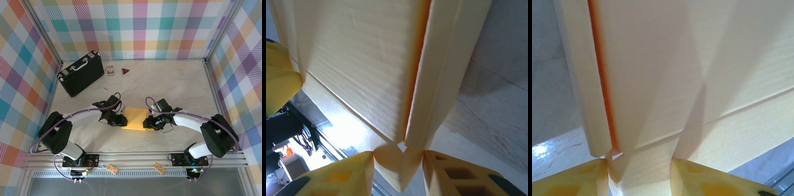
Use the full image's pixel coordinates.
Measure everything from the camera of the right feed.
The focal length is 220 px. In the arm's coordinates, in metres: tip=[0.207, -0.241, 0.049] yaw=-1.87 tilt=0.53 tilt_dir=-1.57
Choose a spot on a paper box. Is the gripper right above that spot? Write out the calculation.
Paper box: pixel (685, 38)
Going straight down, the gripper lands at: (639, 170)
Error right in the picture ~ 0.013 m
Error up in the picture ~ 0.055 m
Picture right, in the arm's axes = (cos(yaw), sin(yaw)) = (cos(-1.87), sin(-1.87)) = (-0.295, -0.956)
Picture up, in the arm's axes = (-sin(yaw), cos(yaw)) = (0.956, -0.295)
Move = error right * picture right + error up * picture up = 0.013 * (-0.295, -0.956) + 0.055 * (0.956, -0.295) = (0.049, -0.029) m
Goal = tip + move = (0.207, -0.241) + (0.049, -0.029) = (0.256, -0.270) m
Length of the move = sqrt(0.049**2 + (-0.029)**2) = 0.057 m
Lined up (within 0.02 m)? 0.057 >= 0.02, so no
